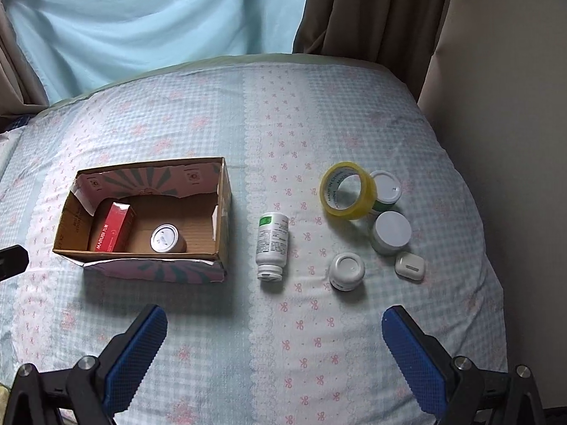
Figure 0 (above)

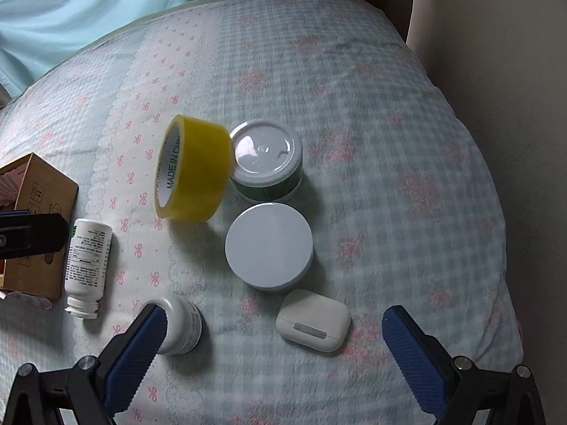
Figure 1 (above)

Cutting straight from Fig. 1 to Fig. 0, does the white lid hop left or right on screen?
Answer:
Right.
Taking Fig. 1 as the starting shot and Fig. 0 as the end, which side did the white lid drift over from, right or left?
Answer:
Left.
